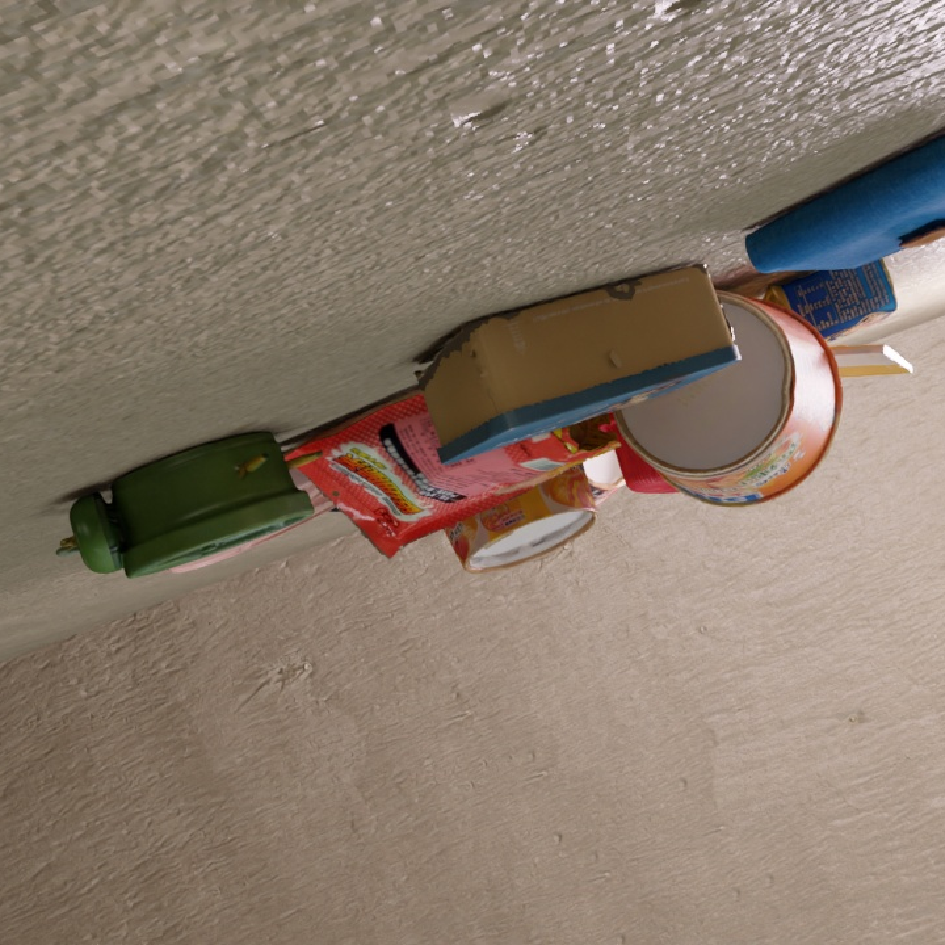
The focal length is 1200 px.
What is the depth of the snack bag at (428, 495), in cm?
79.8
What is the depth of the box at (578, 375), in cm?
66.1
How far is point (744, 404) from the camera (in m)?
0.751
